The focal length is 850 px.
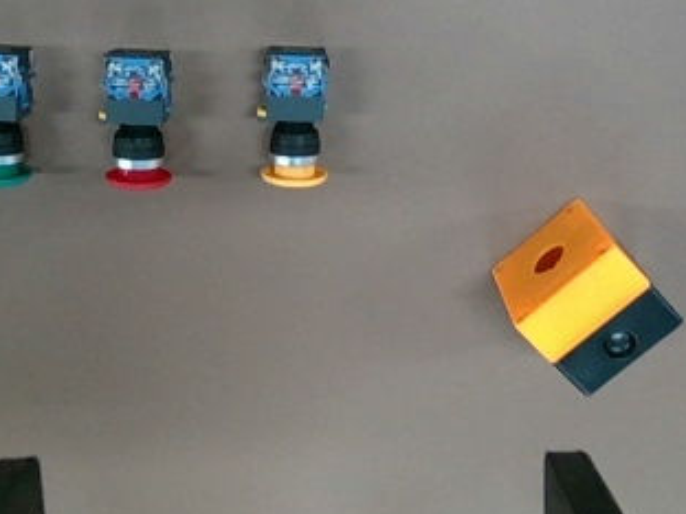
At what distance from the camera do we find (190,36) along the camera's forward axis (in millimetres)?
479

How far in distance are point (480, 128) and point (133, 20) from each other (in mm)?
212

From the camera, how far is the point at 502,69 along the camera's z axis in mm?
489

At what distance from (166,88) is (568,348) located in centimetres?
26.7

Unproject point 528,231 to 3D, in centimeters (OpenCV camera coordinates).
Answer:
(11.6, -1.7, 53.3)

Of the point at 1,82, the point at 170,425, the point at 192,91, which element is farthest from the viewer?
the point at 170,425

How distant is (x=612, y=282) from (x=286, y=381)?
0.225 metres

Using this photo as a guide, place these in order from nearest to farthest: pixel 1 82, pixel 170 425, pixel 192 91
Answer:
1. pixel 1 82
2. pixel 192 91
3. pixel 170 425

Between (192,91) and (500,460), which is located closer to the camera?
(192,91)

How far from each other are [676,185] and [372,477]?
0.285 meters

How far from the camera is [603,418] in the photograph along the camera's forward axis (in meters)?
0.593

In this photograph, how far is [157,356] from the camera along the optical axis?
56.7 cm

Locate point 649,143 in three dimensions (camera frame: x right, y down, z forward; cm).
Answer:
(18.6, -6.9, 50.9)

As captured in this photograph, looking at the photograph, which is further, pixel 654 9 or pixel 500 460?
pixel 500 460

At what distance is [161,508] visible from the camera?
2.035 feet

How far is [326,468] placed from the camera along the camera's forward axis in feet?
1.995

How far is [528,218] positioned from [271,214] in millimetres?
159

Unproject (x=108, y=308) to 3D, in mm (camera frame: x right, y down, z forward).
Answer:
(-150, 32, 552)

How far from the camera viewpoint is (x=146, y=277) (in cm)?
54.3

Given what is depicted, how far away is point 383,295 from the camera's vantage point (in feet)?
1.808

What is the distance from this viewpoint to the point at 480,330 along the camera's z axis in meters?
0.563

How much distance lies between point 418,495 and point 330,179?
0.245 meters

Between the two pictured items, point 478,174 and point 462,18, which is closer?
point 462,18
